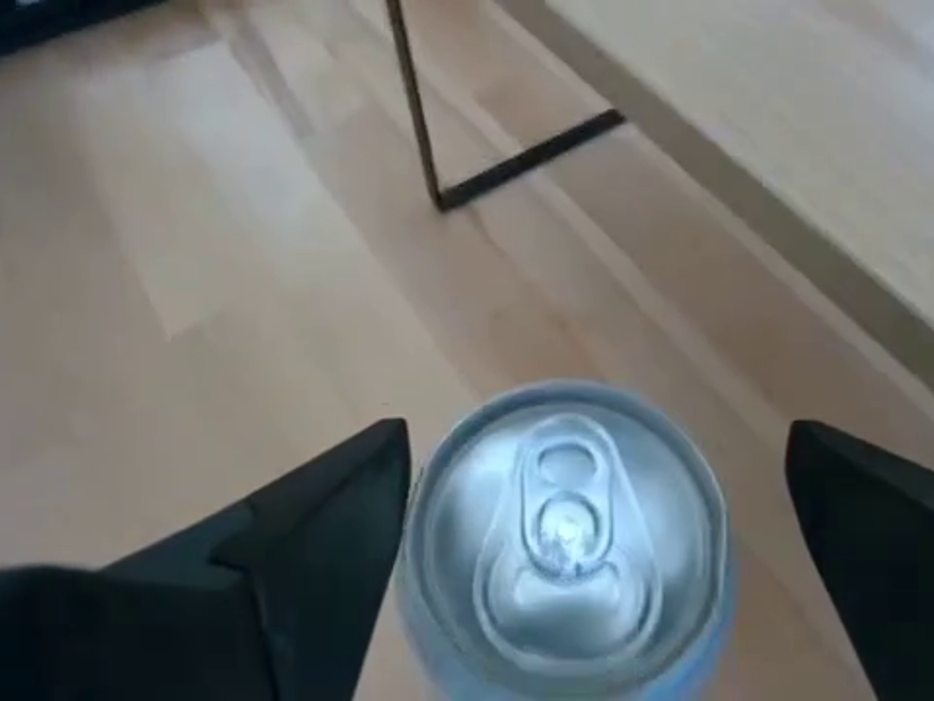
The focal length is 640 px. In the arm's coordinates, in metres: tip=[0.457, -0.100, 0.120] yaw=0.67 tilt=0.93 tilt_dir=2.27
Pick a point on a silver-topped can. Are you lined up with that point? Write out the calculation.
Silver-topped can: at (565, 526)
Spot straight below the gripper: (602, 465)
Gap right in the image ≈ -0.007 m
Gap up in the image ≈ -0.010 m
Image right, in the arm's axes = (cos(yaw), sin(yaw)) = (cos(0.67), sin(0.67)) = (0.784, 0.621)
Image up, in the arm's axes = (-sin(yaw), cos(yaw)) = (-0.621, 0.784)
Move = gap right × image right + gap up × image up = -0.007 × (0.784, 0.621) + (-0.010) × (-0.621, 0.784) = (0.001, -0.012) m
Target = tip + move = (0.457, -0.100) + (0.001, -0.012) = (0.458, -0.112) m
Length of the move = √(0.001² + (-0.012)²) = 0.012 m
Lined up (within 0.02 m)? 0.012 < 0.02, so yes
